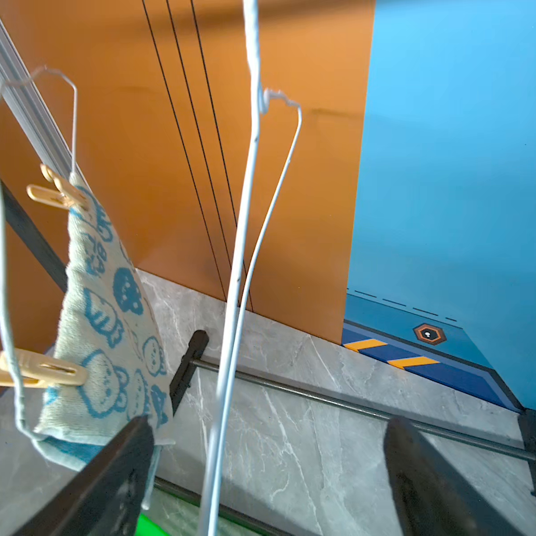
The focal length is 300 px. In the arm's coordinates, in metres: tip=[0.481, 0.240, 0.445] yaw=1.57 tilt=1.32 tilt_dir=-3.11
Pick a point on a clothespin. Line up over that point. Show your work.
Clothespin: pixel (66, 198)
Spot straight below the gripper: below the image
Error right in the image ≈ -0.204 m
Error up in the image ≈ 0.218 m
Image right, in the arm's axes = (cos(yaw), sin(yaw)) = (cos(1.57), sin(1.57)) = (0.001, 1.000)
Image up, in the arm's axes = (-sin(yaw), cos(yaw)) = (-1.000, 0.001)
Move = error right * image right + error up * image up = -0.204 * (0.001, 1.000) + 0.218 * (-1.000, 0.001) = (-0.218, -0.204) m
New position = tip + move = (0.481, 0.240) + (-0.218, -0.204) = (0.263, 0.036) m
Distance to move = sqrt((-0.218)^2 + (-0.204)^2) = 0.299 m
Already lined up (within 0.02 m)? 0.299 >= 0.02, so no
